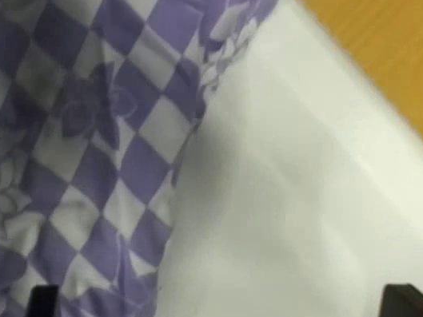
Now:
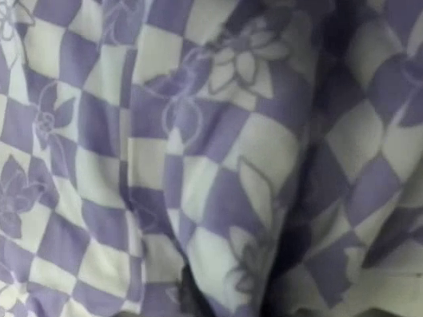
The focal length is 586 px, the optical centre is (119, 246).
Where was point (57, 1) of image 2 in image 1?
out of view
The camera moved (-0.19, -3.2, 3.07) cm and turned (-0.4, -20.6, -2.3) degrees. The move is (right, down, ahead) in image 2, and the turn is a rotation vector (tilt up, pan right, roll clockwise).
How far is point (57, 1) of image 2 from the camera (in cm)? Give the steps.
Match in image 1: out of view, so can't triangulate
Depth ≈ 19.7 cm
